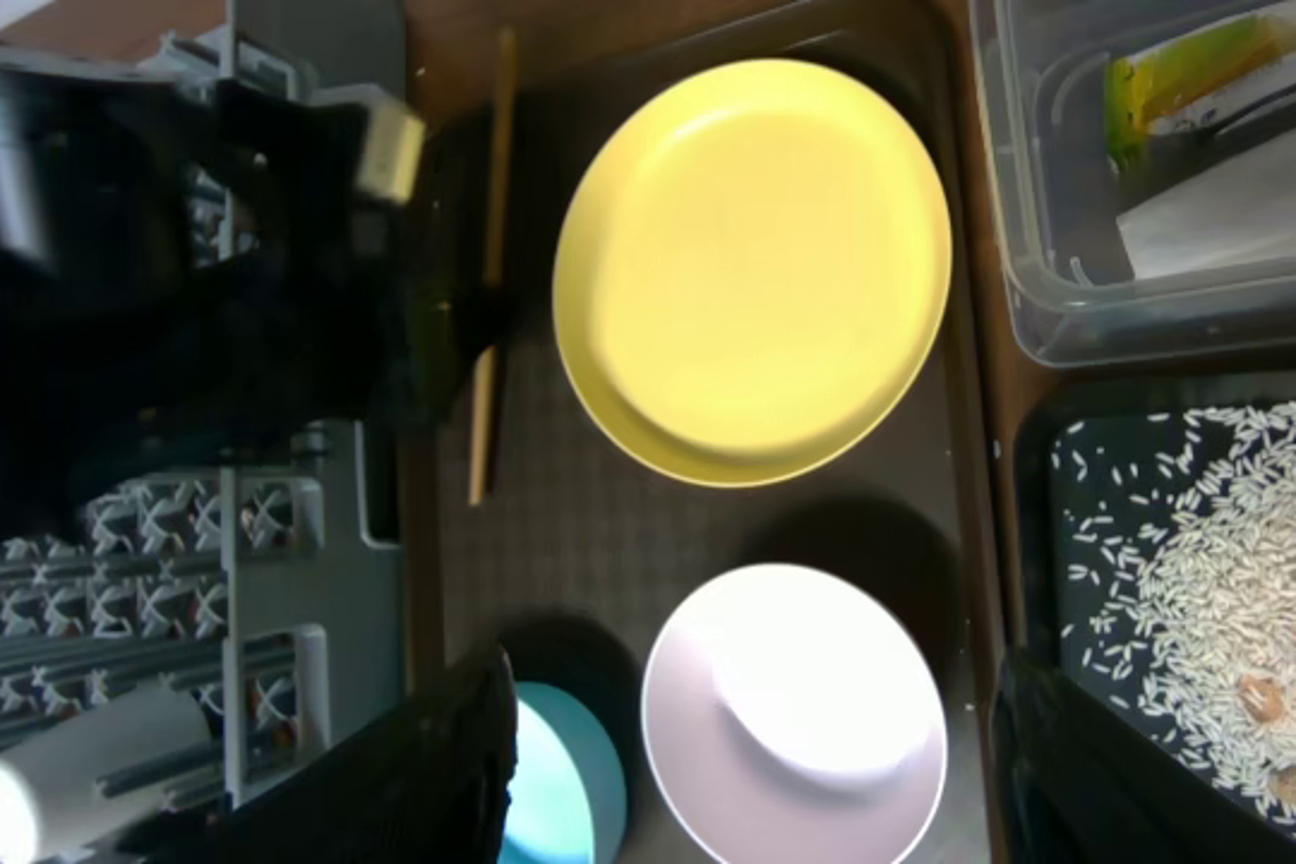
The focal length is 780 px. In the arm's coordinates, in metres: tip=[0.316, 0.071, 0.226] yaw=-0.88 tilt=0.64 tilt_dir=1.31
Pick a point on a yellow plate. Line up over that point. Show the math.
Yellow plate: at (754, 265)
Where the gripper would land: (979, 560)
Error right in the image ~ -0.095 m
Error up in the image ~ 0.128 m
Image right, in the arm's axes = (cos(yaw), sin(yaw)) = (cos(-0.88), sin(-0.88)) = (0.637, -0.771)
Image up, in the arm's axes = (-sin(yaw), cos(yaw)) = (0.771, 0.637)
Move = error right * image right + error up * image up = -0.095 * (0.637, -0.771) + 0.128 * (0.771, 0.637) = (0.038, 0.155) m
Goal = tip + move = (0.316, 0.071) + (0.038, 0.155) = (0.354, 0.226) m
Length of the move = sqrt(0.038**2 + 0.155**2) = 0.160 m
Lined up before moving (within 0.02 m)? 0.160 >= 0.02, so no
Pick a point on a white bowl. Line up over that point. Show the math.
White bowl: at (795, 740)
Where the gripper would land: (979, 560)
Error right in the image ~ -0.075 m
Error up in the image ~ -0.078 m
Image right, in the arm's axes = (cos(yaw), sin(yaw)) = (cos(-0.88), sin(-0.88)) = (0.637, -0.771)
Image up, in the arm's axes = (-sin(yaw), cos(yaw)) = (0.771, 0.637)
Move = error right * image right + error up * image up = -0.075 * (0.637, -0.771) + (-0.078) * (0.771, 0.637) = (-0.108, 0.008) m
Goal = tip + move = (0.316, 0.071) + (-0.108, 0.008) = (0.208, 0.079) m
Length of the move = sqrt((-0.108)**2 + 0.008**2) = 0.108 m
Lined up before moving (within 0.02 m)? 0.108 >= 0.02, so no
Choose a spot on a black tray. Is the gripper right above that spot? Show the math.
Black tray: at (594, 541)
Where the gripper would land: (979, 560)
Error right in the image ~ -0.181 m
Error up in the image ~ 0.001 m
Image right, in the arm's axes = (cos(yaw), sin(yaw)) = (cos(-0.88), sin(-0.88)) = (0.637, -0.771)
Image up, in the arm's axes = (-sin(yaw), cos(yaw)) = (0.771, 0.637)
Move = error right * image right + error up * image up = -0.181 * (0.637, -0.771) + 0.001 * (0.771, 0.637) = (-0.115, 0.140) m
Goal = tip + move = (0.316, 0.071) + (-0.115, 0.140) = (0.201, 0.211) m
Length of the move = sqrt((-0.115)**2 + 0.140**2) = 0.181 m
Lined up (within 0.02 m)? 0.181 >= 0.02, so no
